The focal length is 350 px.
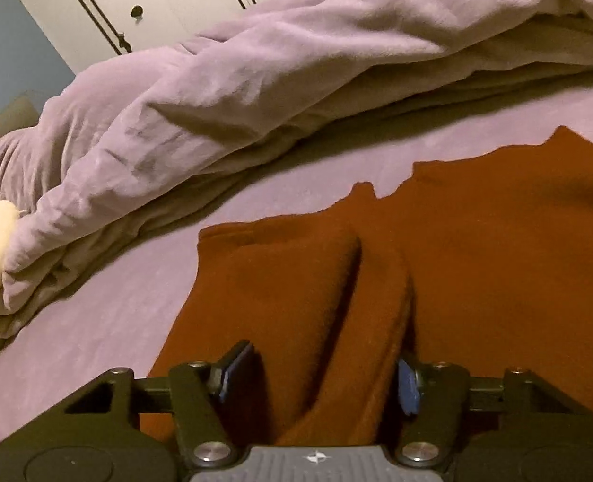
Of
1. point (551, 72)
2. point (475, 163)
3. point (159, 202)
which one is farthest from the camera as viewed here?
point (159, 202)

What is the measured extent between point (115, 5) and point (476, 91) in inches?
88.83

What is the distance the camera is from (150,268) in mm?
413

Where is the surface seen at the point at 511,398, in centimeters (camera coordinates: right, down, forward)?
(5.2, 3.8, 6.7)

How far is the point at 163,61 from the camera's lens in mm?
721

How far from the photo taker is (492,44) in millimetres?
250

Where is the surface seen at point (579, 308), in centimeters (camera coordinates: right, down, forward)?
(11.6, 2.6, 10.8)

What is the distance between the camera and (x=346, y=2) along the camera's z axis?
0.944 feet

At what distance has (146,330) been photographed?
32.7 centimetres

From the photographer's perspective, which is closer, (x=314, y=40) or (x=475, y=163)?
(x=475, y=163)

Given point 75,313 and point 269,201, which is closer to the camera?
point 269,201

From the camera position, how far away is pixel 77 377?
340mm

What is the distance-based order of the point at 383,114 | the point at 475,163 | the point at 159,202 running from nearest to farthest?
the point at 475,163
the point at 383,114
the point at 159,202

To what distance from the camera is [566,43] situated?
0.716 feet

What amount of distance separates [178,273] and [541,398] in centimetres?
35.7

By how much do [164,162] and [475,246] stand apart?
1.182 feet

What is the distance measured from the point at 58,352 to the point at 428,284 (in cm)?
50.2

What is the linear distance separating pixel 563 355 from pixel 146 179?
17.47 inches

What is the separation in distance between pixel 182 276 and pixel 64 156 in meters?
0.49

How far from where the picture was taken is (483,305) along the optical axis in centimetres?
13.5

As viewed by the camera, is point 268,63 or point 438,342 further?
point 268,63

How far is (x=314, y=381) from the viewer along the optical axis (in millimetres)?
131

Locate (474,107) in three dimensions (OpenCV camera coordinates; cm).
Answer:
(17.1, -13.3, 29.6)
